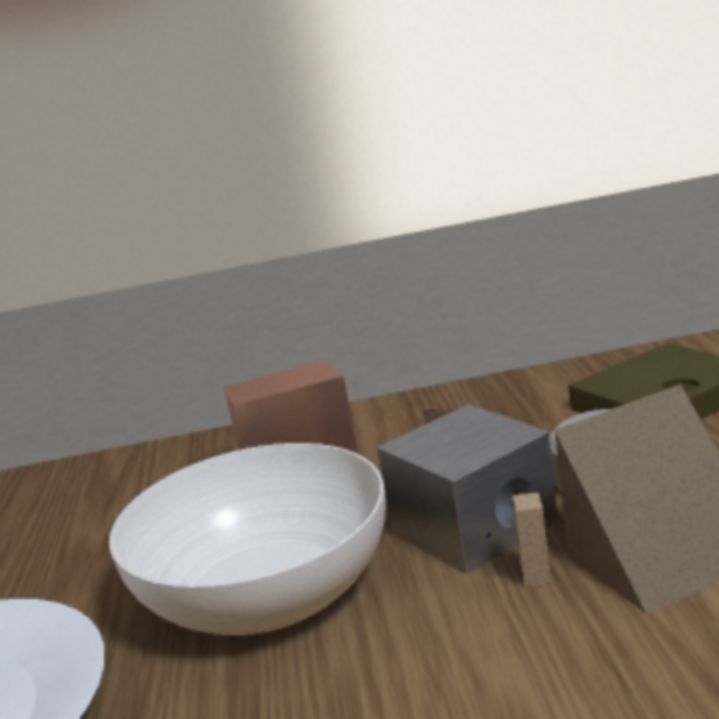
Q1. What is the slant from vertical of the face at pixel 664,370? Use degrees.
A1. roughly 89 degrees

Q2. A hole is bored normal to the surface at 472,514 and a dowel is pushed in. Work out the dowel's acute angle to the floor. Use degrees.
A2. roughly 0 degrees

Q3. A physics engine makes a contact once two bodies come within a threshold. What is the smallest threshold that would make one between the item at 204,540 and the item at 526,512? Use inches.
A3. roughly 3.0 inches

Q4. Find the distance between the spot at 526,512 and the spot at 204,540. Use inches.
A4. roughly 9.0 inches

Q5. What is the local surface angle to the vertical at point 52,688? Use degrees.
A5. roughly 69 degrees

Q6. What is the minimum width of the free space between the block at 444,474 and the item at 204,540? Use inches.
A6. roughly 0.4 inches

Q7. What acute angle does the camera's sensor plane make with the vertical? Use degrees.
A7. roughly 20 degrees

